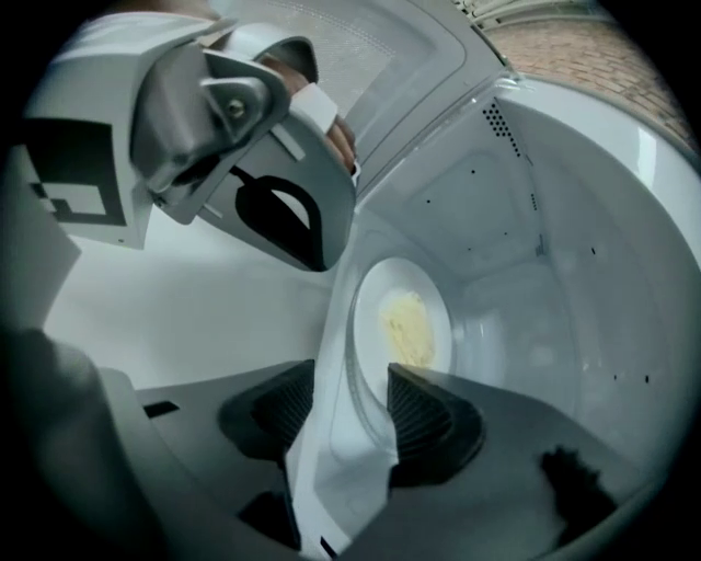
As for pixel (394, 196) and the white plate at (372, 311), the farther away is pixel (394, 196).
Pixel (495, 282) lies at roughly 24 cm from the camera.
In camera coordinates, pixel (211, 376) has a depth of 9 cm.
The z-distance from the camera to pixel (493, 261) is 23 cm.
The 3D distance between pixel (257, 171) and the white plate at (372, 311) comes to 12 cm.
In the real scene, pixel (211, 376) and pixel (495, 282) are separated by 39 cm, point to point.
